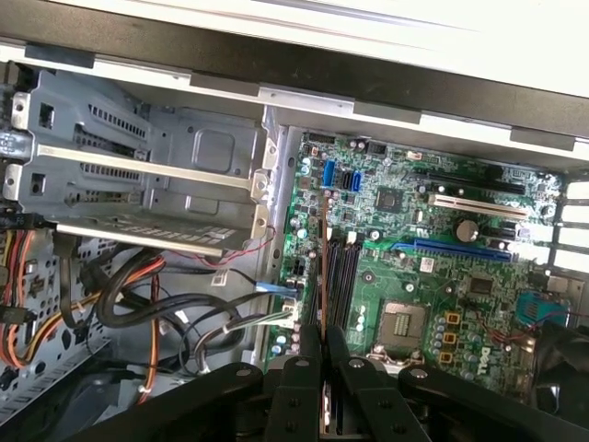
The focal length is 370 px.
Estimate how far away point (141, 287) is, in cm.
31.9
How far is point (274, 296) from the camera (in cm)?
32.5
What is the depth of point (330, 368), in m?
0.13
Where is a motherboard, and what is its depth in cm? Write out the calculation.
Pixel: (434, 249)
Opposite edges: (285, 245), (543, 282)
Size in pixels = sqrt((543 - 285)^2 + (282 - 245)^2) = 261 px
Actual size: about 23.7 cm
Depth = focal length * actual size / size in pixels = 370 * 23.7 / 261 = 33.6 cm
